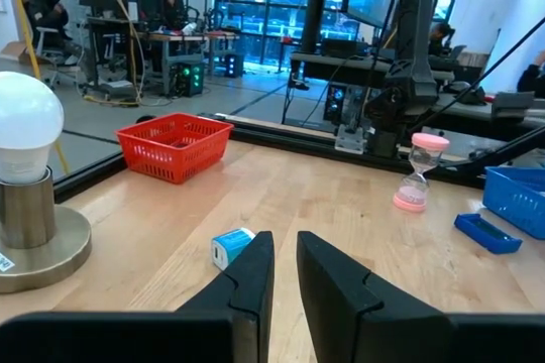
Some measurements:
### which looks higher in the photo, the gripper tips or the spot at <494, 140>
The spot at <494, 140>

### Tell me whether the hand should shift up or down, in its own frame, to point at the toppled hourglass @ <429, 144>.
Down

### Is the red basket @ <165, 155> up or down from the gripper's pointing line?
Down

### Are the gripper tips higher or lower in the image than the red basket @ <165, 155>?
Lower

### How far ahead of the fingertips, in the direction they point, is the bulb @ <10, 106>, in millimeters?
About 115 millimeters

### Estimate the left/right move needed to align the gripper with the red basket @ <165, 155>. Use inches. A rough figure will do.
Left 5 inches

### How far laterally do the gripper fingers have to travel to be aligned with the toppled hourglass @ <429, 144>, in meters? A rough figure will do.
Right 0.21 meters

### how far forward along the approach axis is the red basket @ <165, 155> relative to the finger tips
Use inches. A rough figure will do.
About 12 inches

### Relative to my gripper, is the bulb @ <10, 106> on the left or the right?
Left

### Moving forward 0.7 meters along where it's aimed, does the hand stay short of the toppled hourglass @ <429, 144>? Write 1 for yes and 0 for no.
0

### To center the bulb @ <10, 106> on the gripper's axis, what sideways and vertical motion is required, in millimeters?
Left 165 millimeters, then up 32 millimeters

